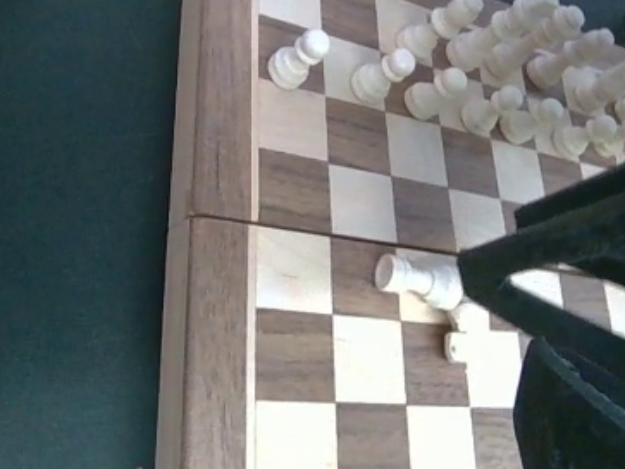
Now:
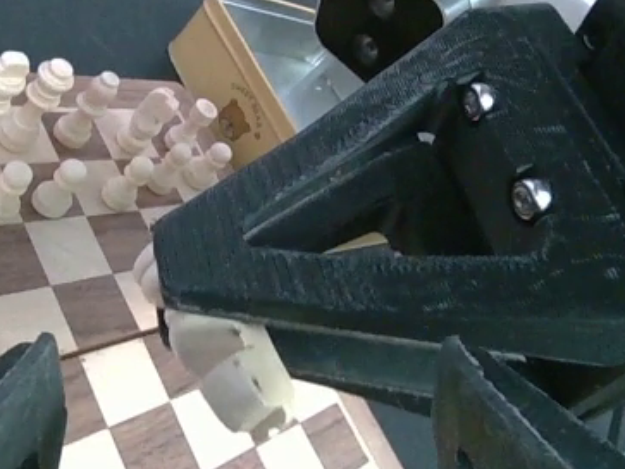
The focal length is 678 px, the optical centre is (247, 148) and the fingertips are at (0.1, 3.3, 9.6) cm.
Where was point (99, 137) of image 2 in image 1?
[561, 84]
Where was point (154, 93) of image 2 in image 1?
out of view
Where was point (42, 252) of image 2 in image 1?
[499, 169]
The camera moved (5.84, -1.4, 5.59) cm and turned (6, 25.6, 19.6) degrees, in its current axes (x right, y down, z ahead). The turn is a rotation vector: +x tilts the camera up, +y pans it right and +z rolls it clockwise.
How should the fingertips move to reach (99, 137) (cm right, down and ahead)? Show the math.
Match in image 1: (561, 84)
Lens distortion: small
With the camera's turn undone = (561, 84) rotated by (-6, -25.6, -19.6) degrees = (219, 115)
Shift in x = 219 - 99 = 120 px
Pixels from centre = 219 - 247 = -28 px
Depth = (focal length · move right - pixels from centre · move ahead) / shift = (678 · 5.84 - (-28) · 5.59) / 120 = (3959.52 - (-156.52)) / 120 = 4116.04 / 120 = 34.3 cm
Right of the camera = (x - centre x) · depth / focal length = (99 - 247) · 34.3 / 678 = -7.5 cm
Down from the camera = (y - centre y) · depth / focal length = (137 - 148) · 34.3 / 678 = -0.6 cm
From the fingertips = (right, down, depth) - fingertips = (-7.5, -0.6, 34.3) - (0.1, 3.3, 9.6) = (-7.6, -3.9, 24.7) cm
Between the fingers? no
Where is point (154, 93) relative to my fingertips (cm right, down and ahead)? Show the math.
Match in image 1: out of view, so can't triangulate
Depth ≈ 32.8 cm
Right of the camera = (x - centre x) · depth / focal length = (154 - 247) · 32.8 / 678 = -4.5 cm
Down from the camera = (y - centre y) · depth / focal length = (93 - 148) · 32.8 / 678 = -2.7 cm
From the fingertips = (right, down, depth) - fingertips = (-4.5, -2.7, 32.8) - (0.1, 3.3, 9.6) = (-4.6, -6.0, 23.2) cm
Between the fingers? no
